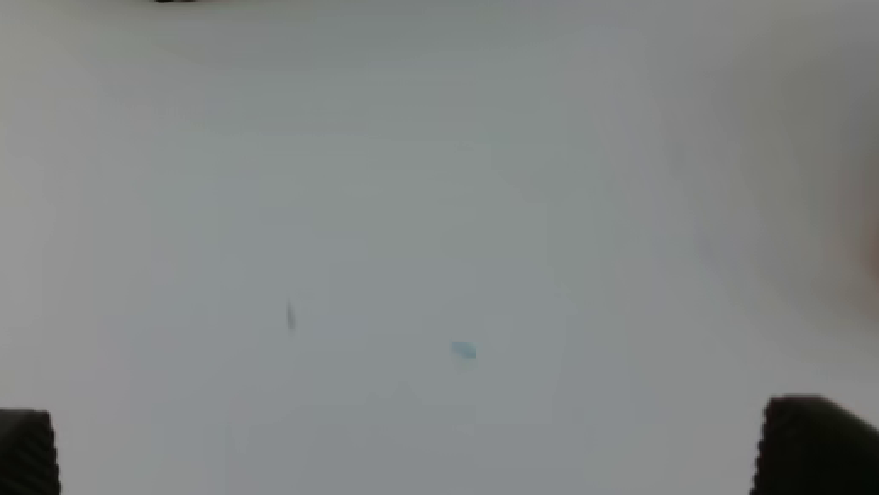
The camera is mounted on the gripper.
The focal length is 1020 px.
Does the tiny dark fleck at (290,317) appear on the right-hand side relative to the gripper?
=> no
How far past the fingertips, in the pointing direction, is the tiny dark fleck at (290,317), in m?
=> Roughly 0.269 meters ahead of the tips.
